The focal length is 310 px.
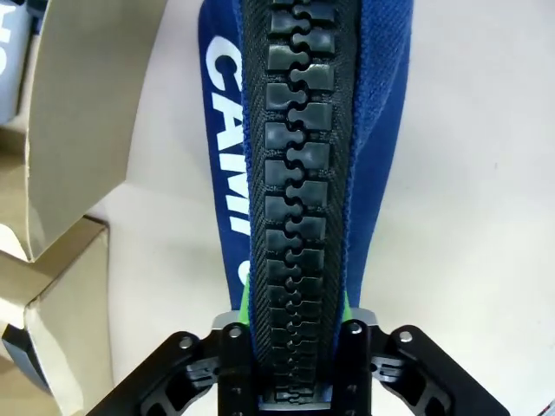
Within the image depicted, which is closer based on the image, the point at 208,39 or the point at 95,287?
the point at 208,39

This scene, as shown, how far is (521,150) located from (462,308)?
12.1 cm

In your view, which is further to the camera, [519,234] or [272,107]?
[519,234]

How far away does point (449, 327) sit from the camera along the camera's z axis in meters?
0.208

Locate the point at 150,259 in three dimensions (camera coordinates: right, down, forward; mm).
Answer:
(-77, 27, 179)

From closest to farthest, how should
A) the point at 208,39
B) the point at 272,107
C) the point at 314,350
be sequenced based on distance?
the point at 272,107 → the point at 314,350 → the point at 208,39

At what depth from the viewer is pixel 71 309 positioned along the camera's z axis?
0.135 m

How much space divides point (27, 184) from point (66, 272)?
69 mm

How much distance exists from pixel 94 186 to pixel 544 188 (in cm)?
27.0

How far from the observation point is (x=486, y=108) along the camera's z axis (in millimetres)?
142

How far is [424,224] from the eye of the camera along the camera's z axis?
17.2 centimetres

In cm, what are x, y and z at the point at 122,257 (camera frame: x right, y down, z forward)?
(-9.6, 2.7, 17.9)

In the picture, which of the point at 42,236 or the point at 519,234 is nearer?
the point at 42,236

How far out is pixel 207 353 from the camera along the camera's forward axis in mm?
94

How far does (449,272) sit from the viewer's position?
0.186 m

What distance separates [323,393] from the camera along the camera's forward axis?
89 mm

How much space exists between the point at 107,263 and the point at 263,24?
0.175m

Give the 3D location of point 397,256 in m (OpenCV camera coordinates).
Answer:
(0.072, 0.025, 0.180)

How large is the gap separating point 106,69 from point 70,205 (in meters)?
0.056

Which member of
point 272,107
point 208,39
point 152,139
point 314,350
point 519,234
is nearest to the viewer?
point 272,107

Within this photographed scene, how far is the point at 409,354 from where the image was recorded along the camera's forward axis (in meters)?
0.085

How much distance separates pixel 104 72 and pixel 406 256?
0.185 m

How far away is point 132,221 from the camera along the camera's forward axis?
0.169m
